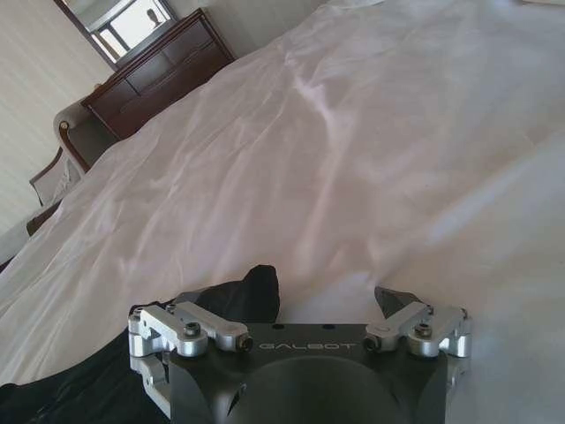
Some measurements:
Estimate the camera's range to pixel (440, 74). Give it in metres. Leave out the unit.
0.324
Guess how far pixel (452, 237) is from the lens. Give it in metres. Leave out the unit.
0.193
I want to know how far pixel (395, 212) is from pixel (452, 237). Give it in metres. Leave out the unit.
0.052
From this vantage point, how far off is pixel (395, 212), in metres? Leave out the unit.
0.241
